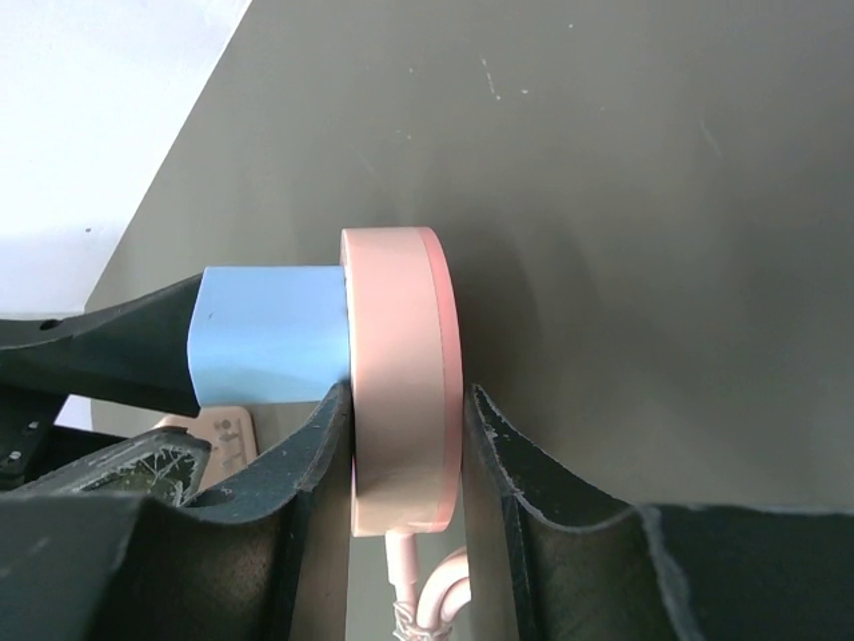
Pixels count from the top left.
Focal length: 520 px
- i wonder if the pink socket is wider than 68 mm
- No
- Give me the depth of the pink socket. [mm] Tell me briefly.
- The camera sees the pink socket at a depth of 136 mm.
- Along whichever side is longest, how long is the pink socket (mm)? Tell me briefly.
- The maximum extent of the pink socket is roughly 90 mm.
